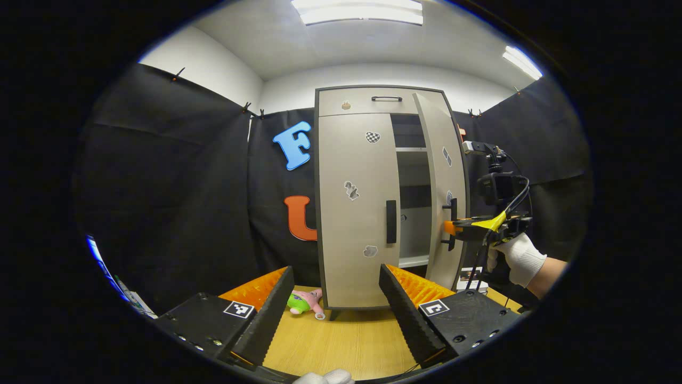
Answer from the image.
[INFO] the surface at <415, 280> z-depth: 11 centimeters
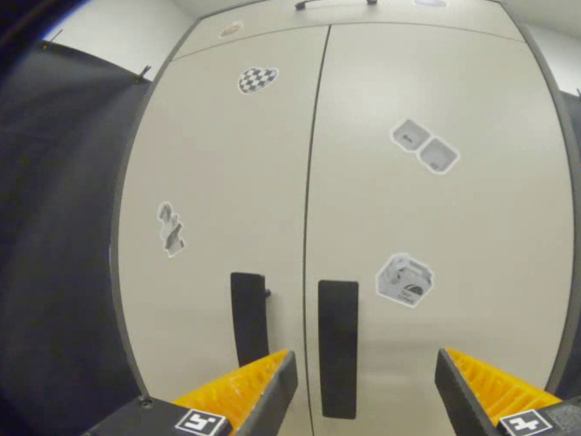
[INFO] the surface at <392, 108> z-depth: 23 centimeters
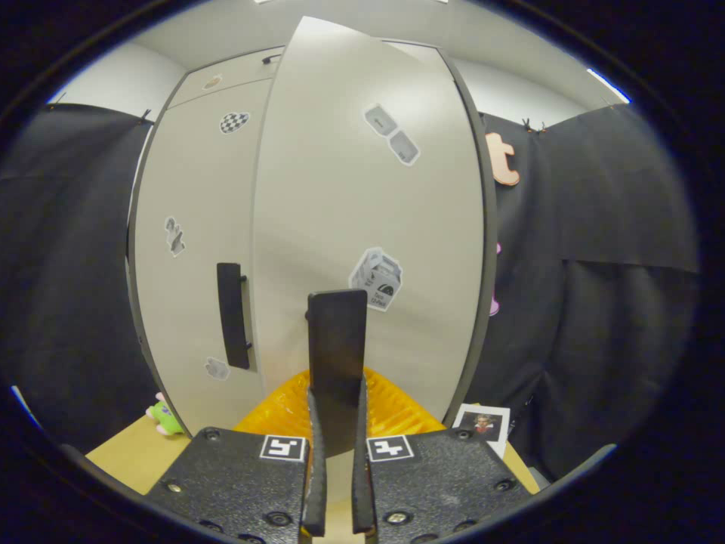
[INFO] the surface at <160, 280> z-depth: 26 centimeters
